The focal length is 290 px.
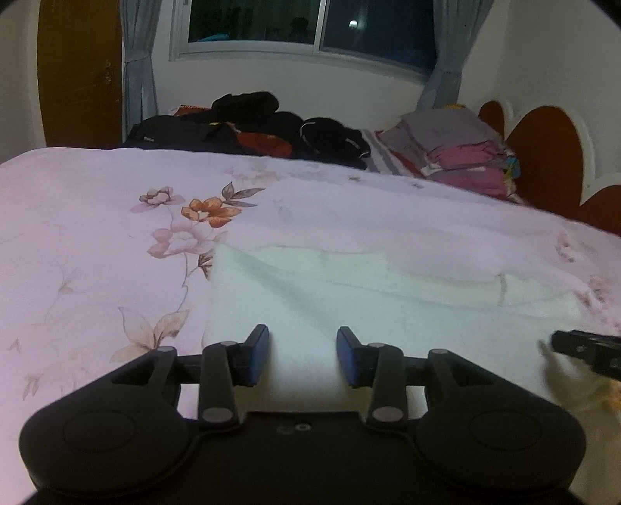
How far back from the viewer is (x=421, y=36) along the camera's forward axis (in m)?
1.284

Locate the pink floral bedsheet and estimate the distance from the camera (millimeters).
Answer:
(97, 233), 221 millimeters

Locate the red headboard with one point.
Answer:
(543,155)

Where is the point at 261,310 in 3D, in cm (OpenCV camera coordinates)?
(-2.6, 3.0, 17.6)

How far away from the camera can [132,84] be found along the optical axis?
47.55 inches

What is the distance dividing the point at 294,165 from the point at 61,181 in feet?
1.104

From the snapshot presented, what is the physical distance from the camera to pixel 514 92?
116.8 centimetres

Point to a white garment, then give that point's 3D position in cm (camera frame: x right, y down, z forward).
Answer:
(388, 311), at (6.3, 3.6, 20.3)

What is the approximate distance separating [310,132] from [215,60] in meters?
0.926

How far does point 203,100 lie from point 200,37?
0.435m

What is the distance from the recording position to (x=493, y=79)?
4.366 feet

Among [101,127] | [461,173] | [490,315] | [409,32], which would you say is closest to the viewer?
[490,315]

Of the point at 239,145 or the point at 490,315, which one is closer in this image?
the point at 490,315

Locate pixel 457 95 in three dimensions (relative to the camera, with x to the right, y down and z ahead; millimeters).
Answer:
(1005, -1081, 1431)

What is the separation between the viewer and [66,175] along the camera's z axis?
29.1 cm

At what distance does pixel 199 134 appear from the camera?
34.48 inches

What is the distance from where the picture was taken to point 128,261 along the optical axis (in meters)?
0.205

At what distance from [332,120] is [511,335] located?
1046 mm

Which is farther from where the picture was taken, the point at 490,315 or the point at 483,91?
the point at 483,91

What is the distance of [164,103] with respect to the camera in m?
1.442
